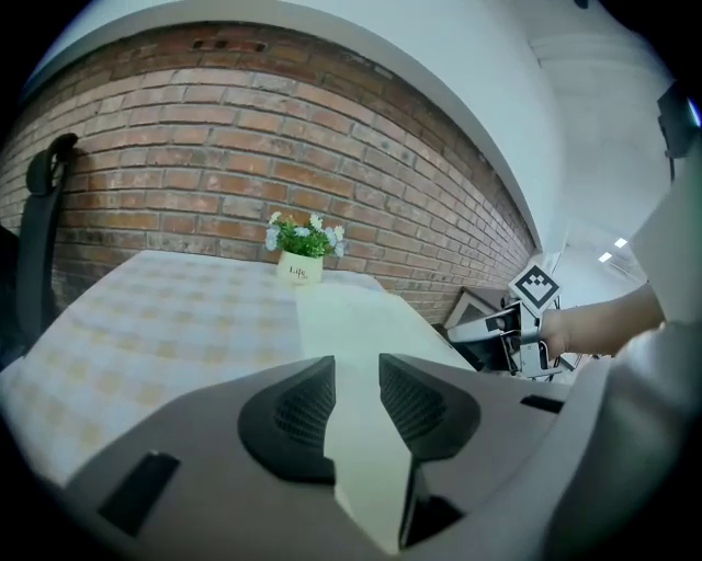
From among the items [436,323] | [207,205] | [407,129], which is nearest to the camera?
[207,205]

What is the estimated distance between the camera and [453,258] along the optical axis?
81.2 centimetres

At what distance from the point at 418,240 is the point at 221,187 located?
702 mm

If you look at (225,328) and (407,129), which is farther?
(407,129)

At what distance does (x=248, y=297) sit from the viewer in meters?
0.313

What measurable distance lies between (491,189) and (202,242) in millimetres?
1321

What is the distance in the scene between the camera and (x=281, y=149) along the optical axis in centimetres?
34.7

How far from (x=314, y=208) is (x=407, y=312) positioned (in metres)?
0.377

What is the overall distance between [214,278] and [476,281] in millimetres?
1427

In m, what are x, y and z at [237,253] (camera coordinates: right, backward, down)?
(-0.335, -0.421, -0.072)

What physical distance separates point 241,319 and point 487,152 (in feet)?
3.400

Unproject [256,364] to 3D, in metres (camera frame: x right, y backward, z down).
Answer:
(-0.135, -0.197, 0.121)

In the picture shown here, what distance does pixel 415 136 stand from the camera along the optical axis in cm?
44.9

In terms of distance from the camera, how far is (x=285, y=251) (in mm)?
401

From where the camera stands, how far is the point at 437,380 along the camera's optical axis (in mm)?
68

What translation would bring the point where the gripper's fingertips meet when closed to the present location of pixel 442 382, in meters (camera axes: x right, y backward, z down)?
(0.034, 0.045, -0.004)

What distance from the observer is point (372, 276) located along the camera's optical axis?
0.650m

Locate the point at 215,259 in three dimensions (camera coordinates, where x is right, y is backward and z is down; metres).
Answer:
(-0.390, -0.389, -0.055)

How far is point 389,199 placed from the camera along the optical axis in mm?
530

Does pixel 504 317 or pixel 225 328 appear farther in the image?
pixel 225 328

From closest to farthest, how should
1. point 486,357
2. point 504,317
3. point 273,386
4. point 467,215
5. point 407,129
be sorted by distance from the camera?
point 273,386 < point 504,317 < point 486,357 < point 407,129 < point 467,215

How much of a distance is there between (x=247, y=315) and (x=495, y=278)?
5.714 ft

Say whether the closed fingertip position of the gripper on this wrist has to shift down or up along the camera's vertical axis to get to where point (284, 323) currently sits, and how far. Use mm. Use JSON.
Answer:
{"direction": "down", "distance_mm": 30}

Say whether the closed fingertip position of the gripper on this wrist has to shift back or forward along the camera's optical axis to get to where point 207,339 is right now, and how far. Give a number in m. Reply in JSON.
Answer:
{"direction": "forward", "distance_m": 0.086}

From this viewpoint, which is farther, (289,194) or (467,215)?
(467,215)

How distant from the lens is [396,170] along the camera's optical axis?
1.601ft

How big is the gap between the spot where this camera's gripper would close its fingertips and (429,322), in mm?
1047
